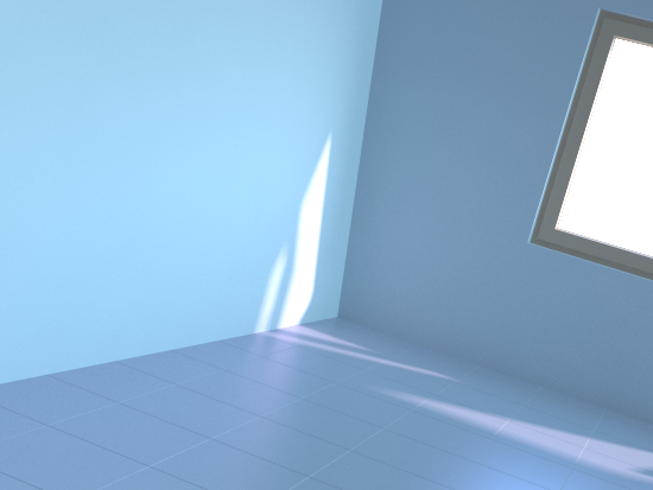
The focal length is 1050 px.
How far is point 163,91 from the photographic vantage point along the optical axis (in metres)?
3.78

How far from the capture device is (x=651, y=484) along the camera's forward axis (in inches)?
166

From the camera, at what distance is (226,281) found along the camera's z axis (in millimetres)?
4598

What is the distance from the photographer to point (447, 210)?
5.69 metres

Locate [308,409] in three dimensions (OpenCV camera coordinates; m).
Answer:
(-0.07, 0.63, 4.01)

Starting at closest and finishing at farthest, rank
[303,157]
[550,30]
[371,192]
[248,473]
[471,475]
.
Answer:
[248,473] → [471,475] → [303,157] → [550,30] → [371,192]

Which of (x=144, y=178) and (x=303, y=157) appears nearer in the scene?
(x=144, y=178)

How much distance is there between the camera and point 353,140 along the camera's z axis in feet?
18.7

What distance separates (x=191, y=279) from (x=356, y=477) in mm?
1281

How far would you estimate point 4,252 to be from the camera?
325cm

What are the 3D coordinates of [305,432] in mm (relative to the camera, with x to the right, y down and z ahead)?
(-73, 667, 3731)

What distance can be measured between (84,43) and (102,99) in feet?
0.71

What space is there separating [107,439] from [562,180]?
3157 millimetres

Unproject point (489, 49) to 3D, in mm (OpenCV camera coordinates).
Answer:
(867, -1038, 5585)

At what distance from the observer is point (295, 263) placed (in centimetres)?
521

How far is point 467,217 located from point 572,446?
1581mm

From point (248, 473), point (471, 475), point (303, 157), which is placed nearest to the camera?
point (248, 473)

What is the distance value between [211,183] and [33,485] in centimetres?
177

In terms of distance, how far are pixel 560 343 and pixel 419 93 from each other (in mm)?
1549

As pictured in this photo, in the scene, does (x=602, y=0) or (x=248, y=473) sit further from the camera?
(x=602, y=0)

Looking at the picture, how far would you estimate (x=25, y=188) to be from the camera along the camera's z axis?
10.7 feet

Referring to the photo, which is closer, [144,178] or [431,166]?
[144,178]

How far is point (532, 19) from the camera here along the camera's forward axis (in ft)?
18.0
